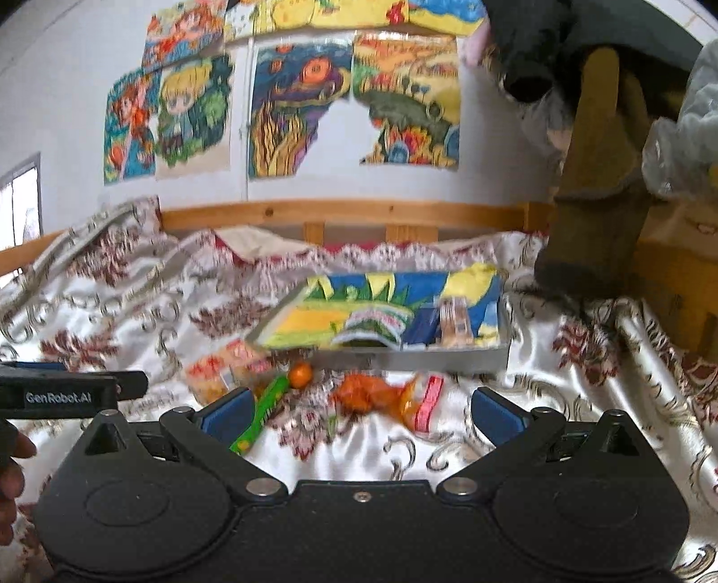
the green stick at (263, 414) depth from viewpoint (centimetres) ... 31.9
farthest of the box at (417, 358) and the orange bag at (372, 396) ... box
line length pixel (280, 306) to the orange bag at (372, 396) (centimetres) ... 31.5
depth reading for pixel (521, 128) (centimetres) ... 65.1
pixel (252, 459) z distance from camera (centimetres) ... 26.9
foreground pick, pixel (417, 240) vs pixel (280, 306) ... pixel (280, 306)
the green stick at (263, 414)–the box at (417, 358) distance (centimetres) ... 18.1
